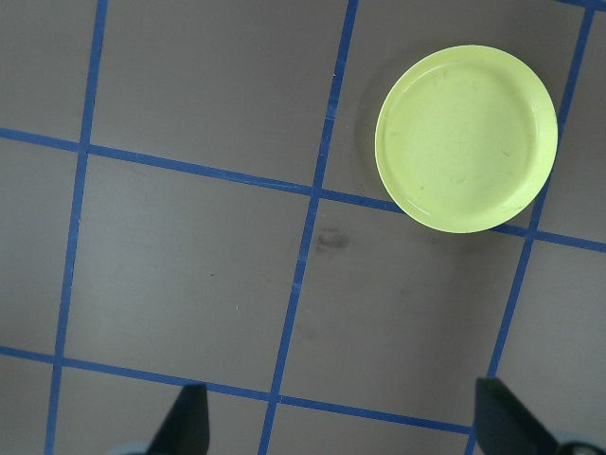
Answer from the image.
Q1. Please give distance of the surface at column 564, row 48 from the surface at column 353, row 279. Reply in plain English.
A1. The surface at column 564, row 48 and the surface at column 353, row 279 sit about 32.0 centimetres from each other.

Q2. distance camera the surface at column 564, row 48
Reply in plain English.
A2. Measured from the camera, the surface at column 564, row 48 is 44.3 centimetres away.

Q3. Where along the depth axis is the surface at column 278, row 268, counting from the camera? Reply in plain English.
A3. The surface at column 278, row 268 is at a depth of 47.6 centimetres.

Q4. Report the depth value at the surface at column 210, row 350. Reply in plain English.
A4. The camera sees the surface at column 210, row 350 at a depth of 49.0 centimetres.

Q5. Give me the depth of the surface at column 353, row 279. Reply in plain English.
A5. In camera coordinates, the surface at column 353, row 279 has a depth of 47.9 centimetres.

